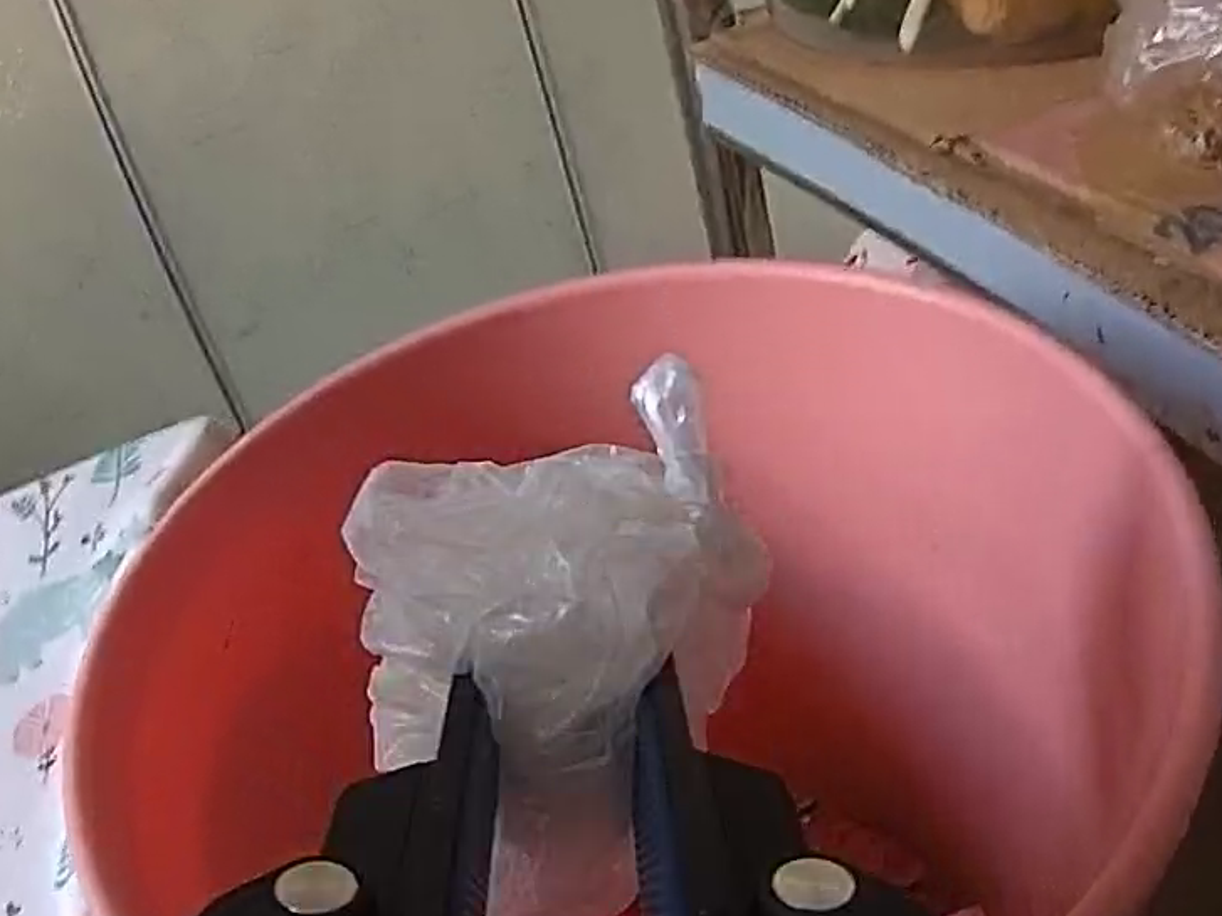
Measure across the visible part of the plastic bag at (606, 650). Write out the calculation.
Actual span ≈ 5.2 cm
Edges: (374, 740), (760, 592)
Apparent span = sqrt((760 - 374)^2 + (740 - 592)^2) = 413 px
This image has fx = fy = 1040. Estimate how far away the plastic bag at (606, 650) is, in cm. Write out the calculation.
Depth = focal length * actual span / apparent span = 1040 * 5.2 / 413 = 13.1 cm
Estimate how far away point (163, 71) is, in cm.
84.7
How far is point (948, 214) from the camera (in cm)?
31.5
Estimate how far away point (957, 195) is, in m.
0.302
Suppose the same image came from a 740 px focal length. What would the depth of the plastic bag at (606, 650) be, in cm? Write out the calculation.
Depth = focal length * actual span / apparent span = 740 * 5.2 / 413 = 9.3 cm
